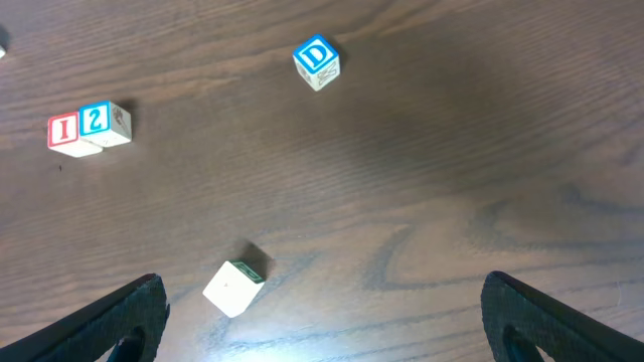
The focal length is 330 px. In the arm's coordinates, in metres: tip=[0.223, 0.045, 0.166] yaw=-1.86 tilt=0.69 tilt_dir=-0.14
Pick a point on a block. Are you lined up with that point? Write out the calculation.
Block: at (316, 56)
Where the gripper would land if lowered straight down: (345, 276)
Gap right in the picture: about -0.022 m
Gap up in the picture: about 0.181 m
Picture right, in the arm's axes = (cos(yaw), sin(yaw)) = (cos(-1.86), sin(-1.86)) = (-0.285, -0.958)
Picture up, in the arm's axes = (-sin(yaw), cos(yaw)) = (0.958, -0.285)
Move = gap right * picture right + gap up * picture up = -0.022 * (-0.285, -0.958) + 0.181 * (0.958, -0.285) = (0.180, -0.031) m
New position = tip + move = (0.223, 0.045) + (0.180, -0.031) = (0.403, 0.014) m
Length of the move = sqrt(0.180^2 + (-0.031)^2) = 0.183 m
Lined up (within 0.02 m)? 0.183 >= 0.02, so no
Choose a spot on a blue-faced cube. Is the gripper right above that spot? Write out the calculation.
Blue-faced cube: at (106, 120)
Where the gripper would land if lowered straight down: (345, 276)
Gap right in the picture: about -0.208 m
Gap up in the picture: about 0.130 m
Picture right, in the arm's axes = (cos(yaw), sin(yaw)) = (cos(-1.86), sin(-1.86)) = (-0.285, -0.958)
Picture up, in the arm's axes = (-sin(yaw), cos(yaw)) = (0.958, -0.285)
Move = gap right * picture right + gap up * picture up = -0.208 * (-0.285, -0.958) + 0.130 * (0.958, -0.285) = (0.184, 0.162) m
New position = tip + move = (0.223, 0.045) + (0.184, 0.162) = (0.407, 0.207) m
Length of the move = sqrt(0.184^2 + 0.162^2) = 0.245 m
Lined up (within 0.02 m)? 0.245 >= 0.02, so no
